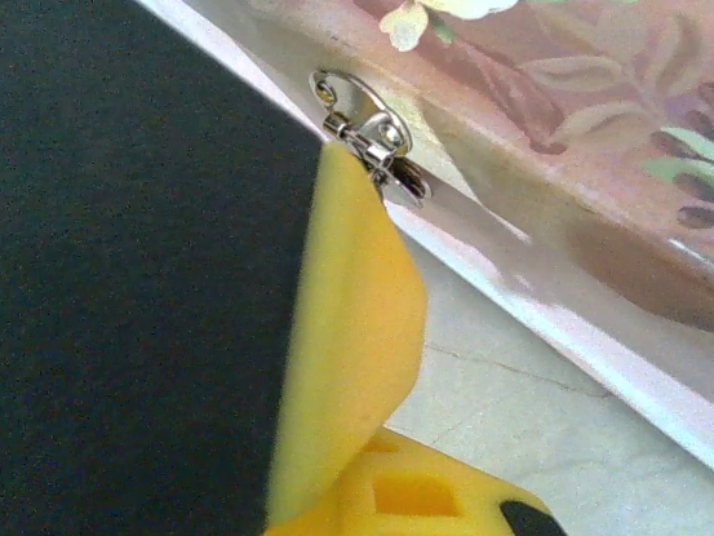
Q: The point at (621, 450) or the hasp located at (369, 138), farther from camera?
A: The point at (621, 450)
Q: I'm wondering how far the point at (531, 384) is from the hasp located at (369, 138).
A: Around 3.7 inches
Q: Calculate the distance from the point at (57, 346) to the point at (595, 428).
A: Around 5.9 inches
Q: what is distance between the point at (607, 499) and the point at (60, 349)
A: Around 5.9 inches
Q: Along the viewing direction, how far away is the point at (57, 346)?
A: Around 1.4 inches
